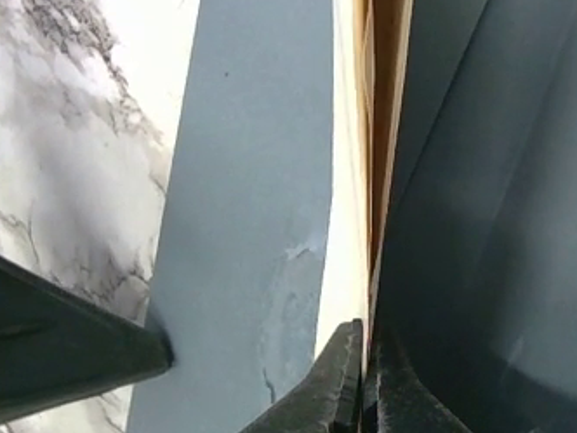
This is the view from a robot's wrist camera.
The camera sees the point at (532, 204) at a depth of 12 centimeters.
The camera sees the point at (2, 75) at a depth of 31 centimeters.
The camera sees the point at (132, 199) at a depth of 24 centimeters.
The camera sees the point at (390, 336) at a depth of 14 centimeters.
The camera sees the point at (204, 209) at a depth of 21 centimeters.
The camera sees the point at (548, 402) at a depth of 12 centimeters.
